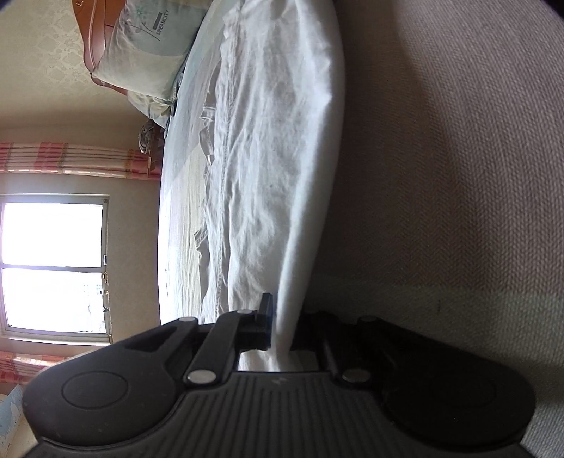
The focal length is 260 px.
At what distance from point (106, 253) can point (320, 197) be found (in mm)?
2497

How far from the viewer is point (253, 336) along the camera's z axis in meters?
0.096

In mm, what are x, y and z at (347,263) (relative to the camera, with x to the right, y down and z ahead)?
(27, 11, 102)

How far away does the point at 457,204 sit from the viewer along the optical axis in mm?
62

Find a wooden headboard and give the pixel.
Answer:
[93,31]

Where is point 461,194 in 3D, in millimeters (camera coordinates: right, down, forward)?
(52, -12, 61)

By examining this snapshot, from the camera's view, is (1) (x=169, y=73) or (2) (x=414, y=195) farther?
(1) (x=169, y=73)

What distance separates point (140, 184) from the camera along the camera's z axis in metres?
2.162

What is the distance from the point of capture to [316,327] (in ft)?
0.295

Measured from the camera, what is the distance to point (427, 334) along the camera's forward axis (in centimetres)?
6.8

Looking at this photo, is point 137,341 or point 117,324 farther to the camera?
point 117,324

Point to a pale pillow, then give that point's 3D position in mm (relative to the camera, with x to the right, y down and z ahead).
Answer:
(148, 42), at (-444, -659, 621)

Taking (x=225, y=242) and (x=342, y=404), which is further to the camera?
(x=225, y=242)

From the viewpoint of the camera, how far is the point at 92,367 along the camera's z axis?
0.054 m

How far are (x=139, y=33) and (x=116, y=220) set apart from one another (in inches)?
73.91

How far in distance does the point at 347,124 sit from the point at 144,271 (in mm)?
2469

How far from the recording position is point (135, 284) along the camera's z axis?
7.025ft

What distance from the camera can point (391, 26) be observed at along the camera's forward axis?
75 mm

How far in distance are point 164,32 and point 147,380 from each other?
3.109ft
